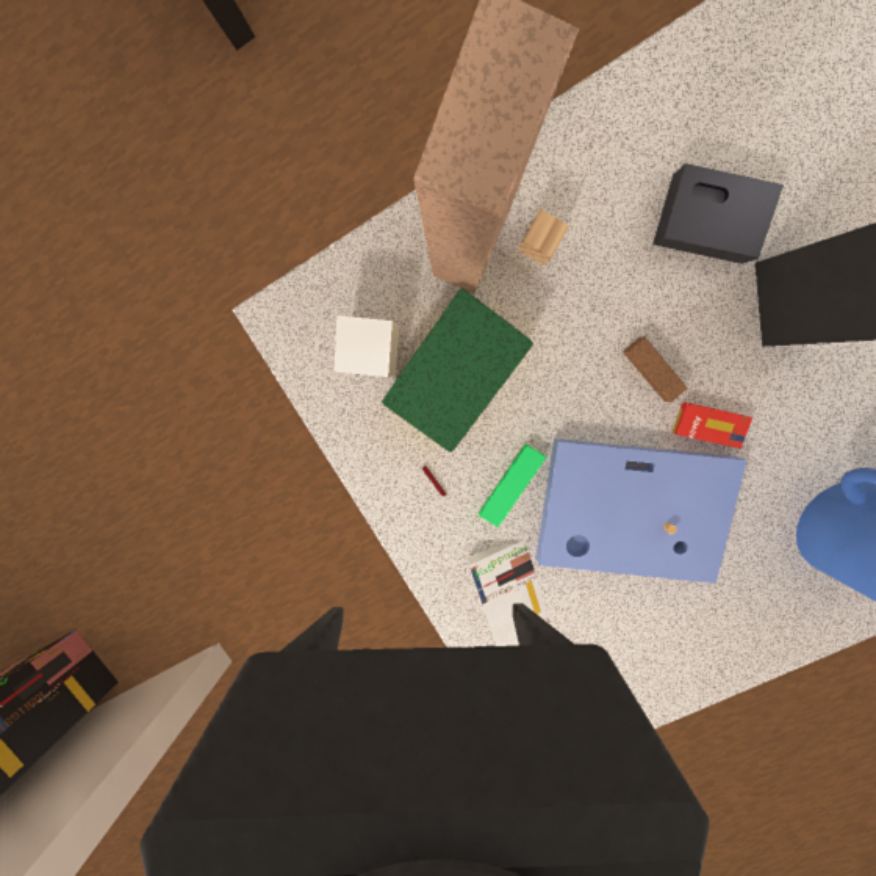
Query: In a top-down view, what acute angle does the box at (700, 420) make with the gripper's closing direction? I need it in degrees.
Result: 13 deg
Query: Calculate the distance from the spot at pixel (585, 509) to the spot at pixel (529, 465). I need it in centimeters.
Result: 5.7 cm
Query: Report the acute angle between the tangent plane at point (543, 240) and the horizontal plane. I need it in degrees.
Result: 1 deg
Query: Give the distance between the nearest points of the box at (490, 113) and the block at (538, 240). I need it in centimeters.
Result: 1.7 cm
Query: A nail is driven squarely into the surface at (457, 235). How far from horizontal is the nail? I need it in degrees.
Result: 0 deg
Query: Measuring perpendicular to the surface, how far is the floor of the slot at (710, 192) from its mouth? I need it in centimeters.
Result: 0.4 cm
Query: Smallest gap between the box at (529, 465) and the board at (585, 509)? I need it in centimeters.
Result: 0.5 cm
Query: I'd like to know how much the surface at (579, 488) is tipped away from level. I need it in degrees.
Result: 0 deg
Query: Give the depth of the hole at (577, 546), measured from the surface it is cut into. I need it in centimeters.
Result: 1.0 cm
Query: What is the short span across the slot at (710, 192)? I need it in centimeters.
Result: 1.0 cm
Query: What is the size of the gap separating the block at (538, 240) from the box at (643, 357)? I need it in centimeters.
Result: 8.9 cm
